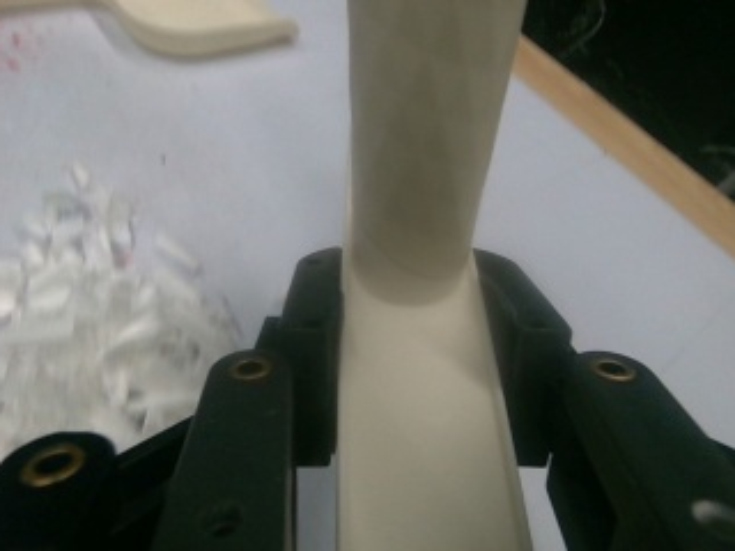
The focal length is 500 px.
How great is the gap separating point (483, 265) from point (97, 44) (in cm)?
29.1

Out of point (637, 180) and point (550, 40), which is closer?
point (637, 180)

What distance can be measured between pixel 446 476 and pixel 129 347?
0.508ft

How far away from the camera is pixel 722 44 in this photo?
135.2 cm

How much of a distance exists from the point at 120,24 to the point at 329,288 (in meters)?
0.300

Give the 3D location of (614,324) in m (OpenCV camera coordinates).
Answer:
(0.127, 0.026, 0.259)

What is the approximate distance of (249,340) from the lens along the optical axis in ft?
0.670

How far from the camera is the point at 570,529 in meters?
0.071

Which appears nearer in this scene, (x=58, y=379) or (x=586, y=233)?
(x=58, y=379)

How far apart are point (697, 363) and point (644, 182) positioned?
14.1 cm

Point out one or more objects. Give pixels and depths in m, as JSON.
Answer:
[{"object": "brush", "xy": [426, 230], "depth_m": 0.087}]

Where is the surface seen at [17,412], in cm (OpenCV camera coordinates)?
(-11.9, 4.6, 16.7)

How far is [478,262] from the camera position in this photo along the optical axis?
10.5cm

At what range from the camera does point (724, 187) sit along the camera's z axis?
1.402 meters

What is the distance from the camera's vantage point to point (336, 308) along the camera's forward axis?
0.087 m

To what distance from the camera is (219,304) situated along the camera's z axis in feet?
0.689

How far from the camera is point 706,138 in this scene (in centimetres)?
144.7

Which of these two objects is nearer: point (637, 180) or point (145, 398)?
point (145, 398)
